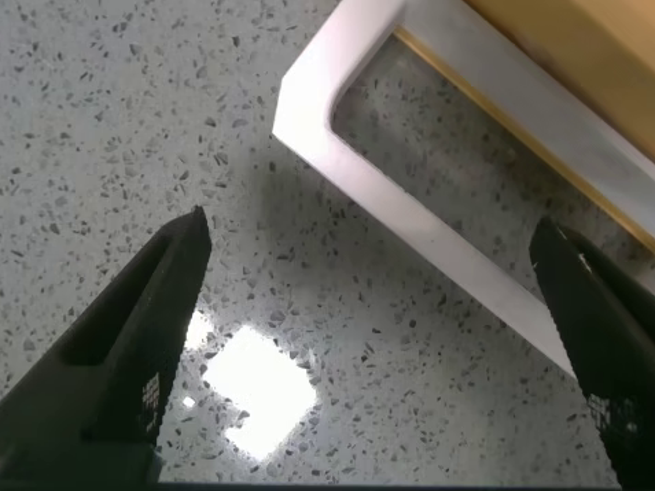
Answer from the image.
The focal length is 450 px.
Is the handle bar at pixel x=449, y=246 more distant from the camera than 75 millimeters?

Yep

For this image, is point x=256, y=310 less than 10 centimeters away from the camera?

Nope

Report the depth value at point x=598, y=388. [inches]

3.6 inches

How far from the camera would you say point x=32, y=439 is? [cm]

6.6 centimeters

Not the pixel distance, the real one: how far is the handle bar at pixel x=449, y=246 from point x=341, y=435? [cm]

9.4 centimeters

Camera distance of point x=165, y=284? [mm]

99 millimeters

